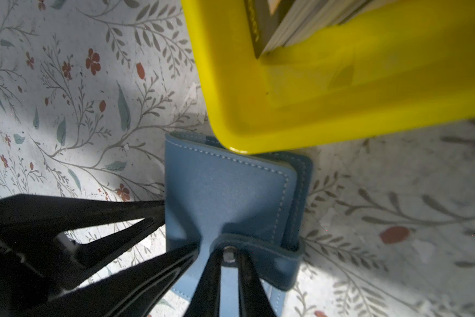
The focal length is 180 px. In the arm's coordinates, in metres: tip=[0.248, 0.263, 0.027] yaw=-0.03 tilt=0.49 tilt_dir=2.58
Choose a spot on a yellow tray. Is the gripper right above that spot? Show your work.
Yellow tray: at (399, 70)
Spot straight below the gripper: (232, 262)
Gap right in the picture ≈ 0.058 m
Gap up in the picture ≈ 0.086 m
Picture right, in the arm's axes = (cos(yaw), sin(yaw)) = (cos(-0.03), sin(-0.03)) = (1.000, -0.030)
Picture up, in the arm's axes = (-sin(yaw), cos(yaw)) = (0.030, 1.000)
Move = gap right × picture right + gap up × picture up = 0.058 × (1.000, -0.030) + 0.086 × (0.030, 1.000) = (0.061, 0.084) m
Goal = tip + move = (0.248, 0.263) + (0.061, 0.084) = (0.309, 0.347) m
Distance to move = √(0.061² + 0.084²) = 0.104 m
Lined up (within 0.02 m)? 0.104 ≥ 0.02, so no
